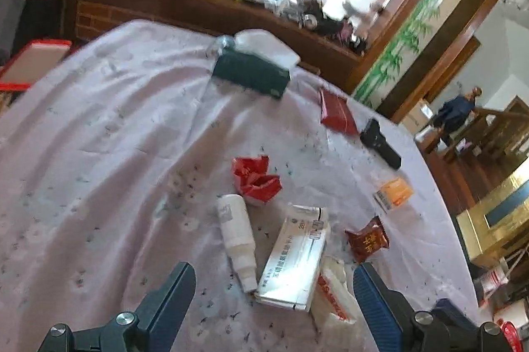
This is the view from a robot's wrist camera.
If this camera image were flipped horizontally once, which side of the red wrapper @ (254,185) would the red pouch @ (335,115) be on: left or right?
left
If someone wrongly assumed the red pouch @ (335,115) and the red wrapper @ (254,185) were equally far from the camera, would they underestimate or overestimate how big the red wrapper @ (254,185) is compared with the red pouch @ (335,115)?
overestimate
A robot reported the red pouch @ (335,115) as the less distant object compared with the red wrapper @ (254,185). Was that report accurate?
no
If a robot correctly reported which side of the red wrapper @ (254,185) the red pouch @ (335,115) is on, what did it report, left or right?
right
